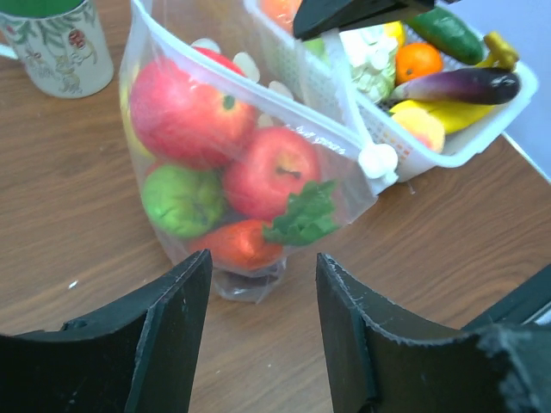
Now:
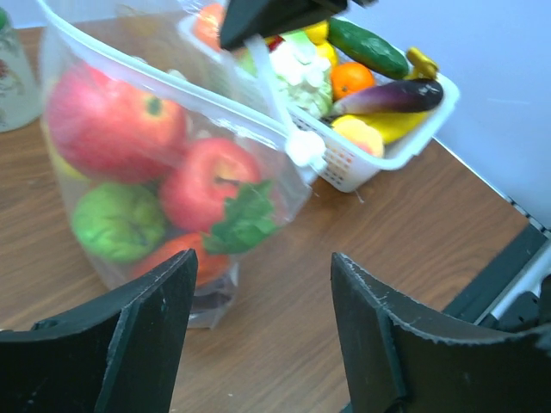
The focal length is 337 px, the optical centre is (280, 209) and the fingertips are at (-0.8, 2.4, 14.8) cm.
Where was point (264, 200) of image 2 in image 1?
[326, 200]
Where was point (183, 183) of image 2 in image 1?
[247, 173]
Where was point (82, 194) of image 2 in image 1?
[151, 170]
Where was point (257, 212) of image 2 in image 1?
[319, 210]
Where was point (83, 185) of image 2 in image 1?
[151, 161]
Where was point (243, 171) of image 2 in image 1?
[303, 163]
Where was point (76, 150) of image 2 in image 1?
[155, 138]
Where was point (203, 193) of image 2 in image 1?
[265, 183]
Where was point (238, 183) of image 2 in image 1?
[299, 176]
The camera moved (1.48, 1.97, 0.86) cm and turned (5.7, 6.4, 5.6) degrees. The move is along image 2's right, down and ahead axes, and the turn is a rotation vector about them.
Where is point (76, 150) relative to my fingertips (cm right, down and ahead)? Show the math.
Same point in image 1: (155, 138)
Lens distortion: small
Corrected for the turn = (155, 138) rotated by (-5.7, -6.4, -5.6) degrees = (107, 184)
Parallax in y = 184 - 150 = 34 px
Pixels from centre = 184 - 209 = -25 px
Depth = (focal length * move down - pixels from centre * move ahead) / parallax = (337 * 1.97 - (-25) * 0.86) / 34 = (663.89 - (-21.5)) / 34 = 685.39 / 34 = 20.2 cm
Right of the camera ≈ -12.4 cm
Down from the camera ≈ -3.6 cm
From the fingertips = (right, down, depth) - fingertips = (-12.4, -3.6, 20.2) - (-0.8, 2.4, 14.8) = (-11.6, -6.0, 5.4) cm
Would the fingertips close on that exact spot? no
